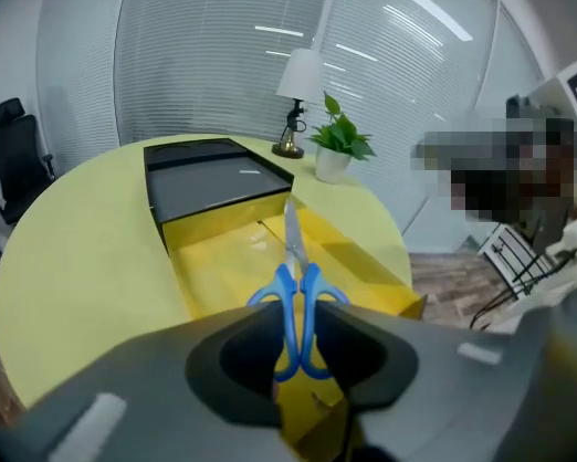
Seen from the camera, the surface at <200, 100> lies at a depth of 629 millimetres.
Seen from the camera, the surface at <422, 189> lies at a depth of 1004 millimetres.
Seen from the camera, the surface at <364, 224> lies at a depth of 341 millimetres.
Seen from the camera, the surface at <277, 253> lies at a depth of 231 millimetres.
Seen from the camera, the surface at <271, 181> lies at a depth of 265 millimetres.
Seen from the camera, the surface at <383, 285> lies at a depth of 189 millimetres.
